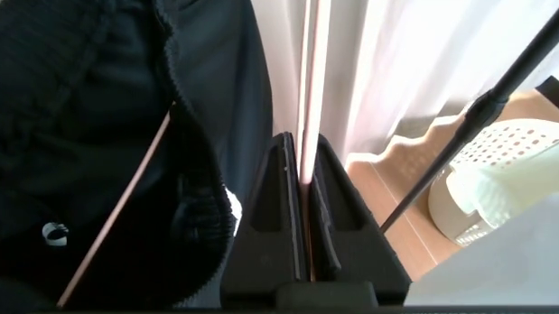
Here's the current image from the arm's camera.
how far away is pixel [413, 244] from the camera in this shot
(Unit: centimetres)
109.7 centimeters
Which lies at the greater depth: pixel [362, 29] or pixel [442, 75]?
pixel [442, 75]
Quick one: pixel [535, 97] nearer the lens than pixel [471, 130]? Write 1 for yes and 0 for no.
0
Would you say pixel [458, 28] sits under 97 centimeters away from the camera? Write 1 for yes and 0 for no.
1
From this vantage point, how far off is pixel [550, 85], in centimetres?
129.0 centimeters
